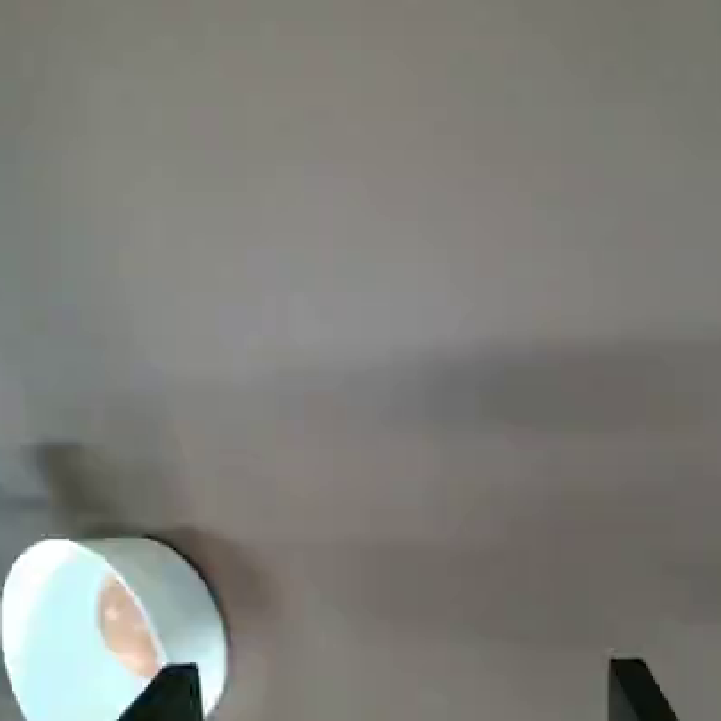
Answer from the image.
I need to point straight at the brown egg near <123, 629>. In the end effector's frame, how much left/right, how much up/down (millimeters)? 170 left and 83 down
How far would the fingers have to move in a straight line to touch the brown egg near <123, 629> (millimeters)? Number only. 282
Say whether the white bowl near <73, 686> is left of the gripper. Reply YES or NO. YES
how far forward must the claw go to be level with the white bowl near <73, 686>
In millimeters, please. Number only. 209
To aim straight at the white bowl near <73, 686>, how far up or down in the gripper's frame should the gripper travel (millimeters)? 116 down
